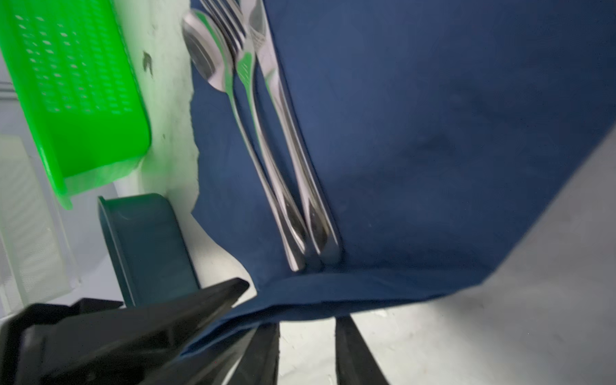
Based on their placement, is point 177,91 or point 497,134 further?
point 177,91

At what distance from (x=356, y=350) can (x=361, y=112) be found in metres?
0.08

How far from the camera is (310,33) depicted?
0.320 ft

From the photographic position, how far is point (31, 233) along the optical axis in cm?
44.2

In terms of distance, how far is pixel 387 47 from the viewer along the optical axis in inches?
3.08

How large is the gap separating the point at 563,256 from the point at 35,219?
73.6 cm

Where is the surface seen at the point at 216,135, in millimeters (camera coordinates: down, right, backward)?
(-39, -68, -169)

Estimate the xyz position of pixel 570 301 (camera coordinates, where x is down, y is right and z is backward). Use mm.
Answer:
(29, 73, -66)

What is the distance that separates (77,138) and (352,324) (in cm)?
29.7

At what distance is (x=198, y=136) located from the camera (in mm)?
184

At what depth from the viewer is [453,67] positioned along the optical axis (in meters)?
0.07

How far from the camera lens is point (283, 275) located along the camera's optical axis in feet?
0.51

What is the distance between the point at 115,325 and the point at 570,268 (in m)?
0.16

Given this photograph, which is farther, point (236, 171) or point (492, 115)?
point (236, 171)

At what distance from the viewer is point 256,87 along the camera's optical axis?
0.425 ft

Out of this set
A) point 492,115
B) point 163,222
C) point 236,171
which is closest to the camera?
point 492,115

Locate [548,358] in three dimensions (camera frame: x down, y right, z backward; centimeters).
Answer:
(4.8, 7.4, -7.2)

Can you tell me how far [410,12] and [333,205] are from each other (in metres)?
0.07

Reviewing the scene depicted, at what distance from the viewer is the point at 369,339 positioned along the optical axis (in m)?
0.12

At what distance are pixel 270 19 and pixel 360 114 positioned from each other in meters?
0.07

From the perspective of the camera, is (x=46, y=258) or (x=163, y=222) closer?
(x=163, y=222)

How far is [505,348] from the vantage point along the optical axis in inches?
3.10

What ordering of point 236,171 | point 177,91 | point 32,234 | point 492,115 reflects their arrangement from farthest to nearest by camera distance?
point 32,234, point 177,91, point 236,171, point 492,115
